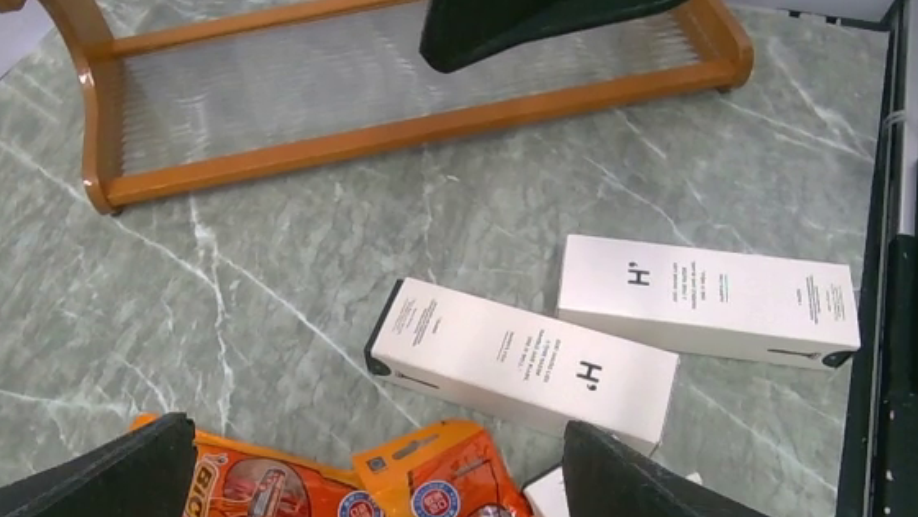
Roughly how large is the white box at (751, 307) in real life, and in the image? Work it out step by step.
Physical span ≈ 16.4 cm
Endpoints: (561, 286), (856, 320)
Span in pixels = sqrt((856 - 561)^2 + (320 - 286)^2) = 297 px
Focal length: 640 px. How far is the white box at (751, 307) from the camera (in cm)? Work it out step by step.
Distance from the camera = focal length * physical span / span in pixels = 640 * 16.4 / 297 = 35.3 cm
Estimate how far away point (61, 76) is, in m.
0.564
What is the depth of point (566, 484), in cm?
14.5
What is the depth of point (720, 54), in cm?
48.7
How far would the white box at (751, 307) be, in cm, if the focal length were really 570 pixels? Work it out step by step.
Distance from the camera = focal length * physical span / span in pixels = 570 * 16.4 / 297 = 31.5 cm
